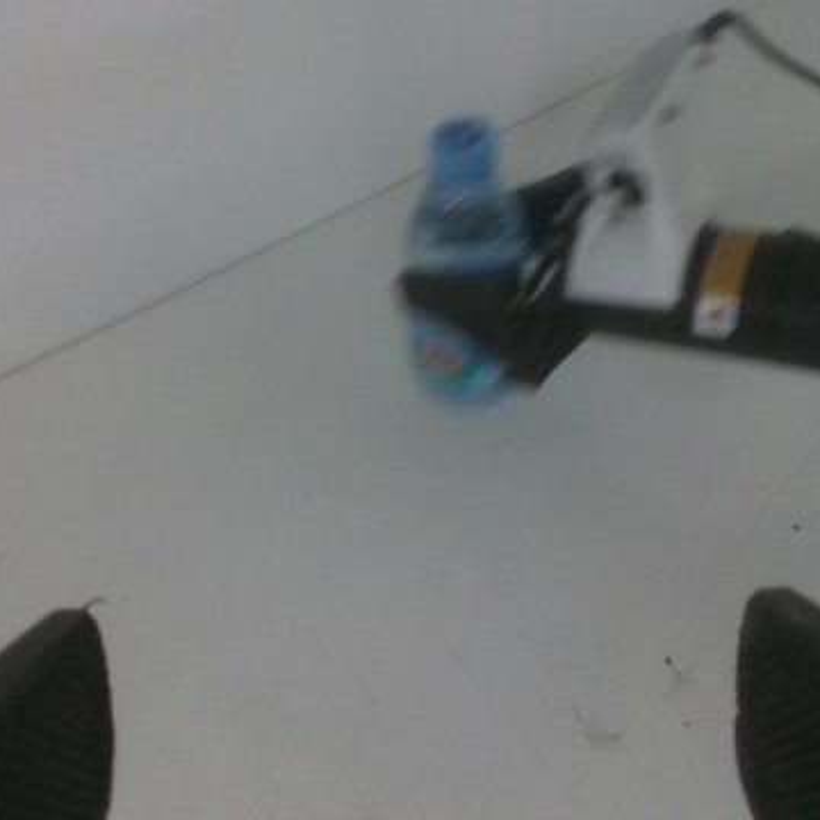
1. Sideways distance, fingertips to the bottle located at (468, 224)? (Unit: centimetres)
Right 3.3 centimetres
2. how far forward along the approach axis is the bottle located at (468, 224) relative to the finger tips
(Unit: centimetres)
Roughly 37.4 centimetres
